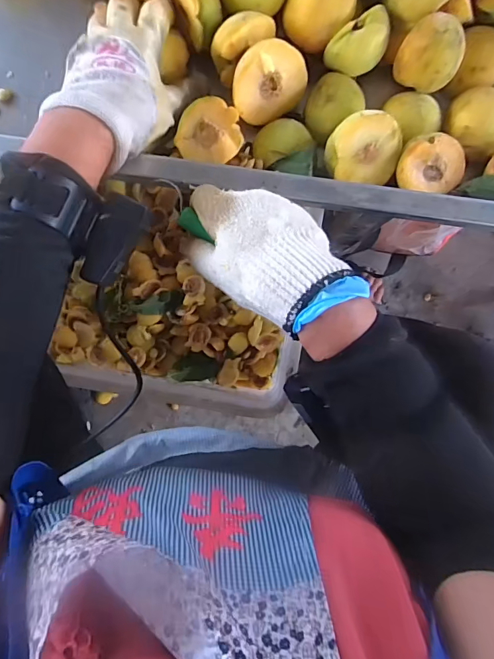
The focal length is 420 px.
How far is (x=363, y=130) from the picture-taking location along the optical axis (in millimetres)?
353

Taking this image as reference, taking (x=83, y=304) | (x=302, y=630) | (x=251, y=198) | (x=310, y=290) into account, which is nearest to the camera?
(x=302, y=630)

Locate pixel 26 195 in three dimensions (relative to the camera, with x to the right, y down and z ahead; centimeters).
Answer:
(-14.8, -9.0, 28.0)

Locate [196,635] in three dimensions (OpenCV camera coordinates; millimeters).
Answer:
(-22, 132, 180)

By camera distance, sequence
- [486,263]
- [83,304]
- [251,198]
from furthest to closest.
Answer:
[486,263]
[83,304]
[251,198]

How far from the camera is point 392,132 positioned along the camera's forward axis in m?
0.359

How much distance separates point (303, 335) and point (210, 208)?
0.379 ft

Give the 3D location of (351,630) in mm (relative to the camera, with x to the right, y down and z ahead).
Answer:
(52, 150, 207)

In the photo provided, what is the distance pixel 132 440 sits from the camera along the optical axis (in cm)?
40.6

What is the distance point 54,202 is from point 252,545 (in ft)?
0.849

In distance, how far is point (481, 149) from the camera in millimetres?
384

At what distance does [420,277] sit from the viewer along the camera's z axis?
829 millimetres

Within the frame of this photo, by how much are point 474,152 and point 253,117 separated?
0.208m

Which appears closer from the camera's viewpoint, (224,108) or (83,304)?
(224,108)

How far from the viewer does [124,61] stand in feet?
1.058

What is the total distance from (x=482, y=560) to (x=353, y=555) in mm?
92

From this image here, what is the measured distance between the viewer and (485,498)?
0.276m

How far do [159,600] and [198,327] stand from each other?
43.8cm

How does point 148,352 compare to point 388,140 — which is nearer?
point 388,140

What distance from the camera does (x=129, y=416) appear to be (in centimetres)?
81.1

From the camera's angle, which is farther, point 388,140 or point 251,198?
point 388,140

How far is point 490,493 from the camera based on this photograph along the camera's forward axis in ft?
0.913

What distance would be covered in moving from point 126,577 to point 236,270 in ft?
0.616
